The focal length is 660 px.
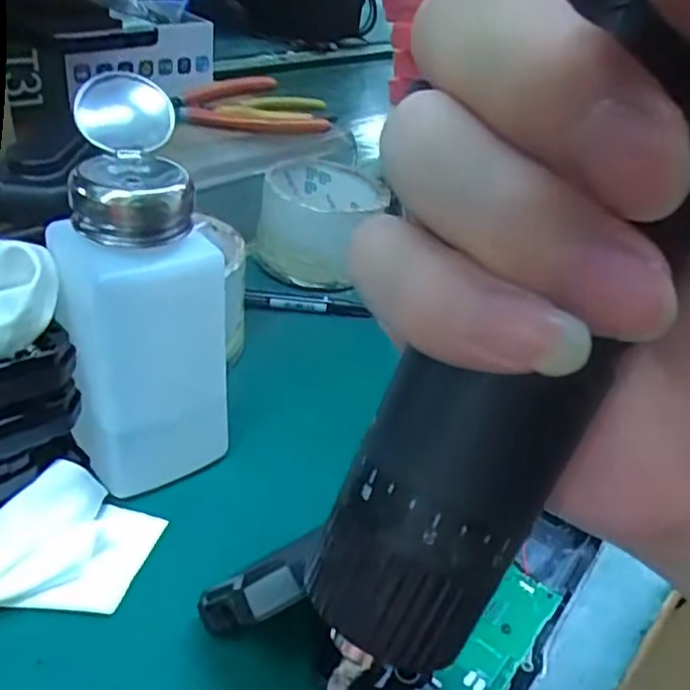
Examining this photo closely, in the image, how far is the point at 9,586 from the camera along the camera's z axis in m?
0.222

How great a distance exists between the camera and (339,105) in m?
0.876

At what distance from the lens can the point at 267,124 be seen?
0.473 m

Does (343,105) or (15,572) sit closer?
(15,572)

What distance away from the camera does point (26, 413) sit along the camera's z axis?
0.234 meters

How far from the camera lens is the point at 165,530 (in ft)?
0.860

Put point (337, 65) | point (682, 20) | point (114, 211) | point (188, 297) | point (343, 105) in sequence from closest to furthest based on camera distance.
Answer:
point (682, 20) → point (114, 211) → point (188, 297) → point (343, 105) → point (337, 65)

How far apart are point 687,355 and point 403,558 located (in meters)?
0.058

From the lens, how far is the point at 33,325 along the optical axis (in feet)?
0.753

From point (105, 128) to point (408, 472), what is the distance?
0.588 ft

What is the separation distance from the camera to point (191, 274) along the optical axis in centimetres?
23.3

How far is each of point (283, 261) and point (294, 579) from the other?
262 millimetres

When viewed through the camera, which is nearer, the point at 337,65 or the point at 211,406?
the point at 211,406

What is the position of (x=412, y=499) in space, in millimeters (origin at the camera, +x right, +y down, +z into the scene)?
(11, 26, 111)

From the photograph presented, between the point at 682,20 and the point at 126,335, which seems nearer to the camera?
the point at 682,20

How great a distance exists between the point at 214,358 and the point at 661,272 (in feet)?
0.645

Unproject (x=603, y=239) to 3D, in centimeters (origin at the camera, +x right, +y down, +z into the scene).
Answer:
(3.6, -1.5, 9.1)

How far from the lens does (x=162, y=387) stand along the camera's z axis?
25.2 cm

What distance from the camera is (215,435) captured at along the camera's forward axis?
0.928 ft

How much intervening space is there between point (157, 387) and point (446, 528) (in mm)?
166

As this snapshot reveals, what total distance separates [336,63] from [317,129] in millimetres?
567

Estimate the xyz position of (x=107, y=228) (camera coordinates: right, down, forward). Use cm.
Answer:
(-7.8, -3.8, 21.7)

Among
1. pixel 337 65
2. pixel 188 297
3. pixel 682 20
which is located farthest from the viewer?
pixel 337 65
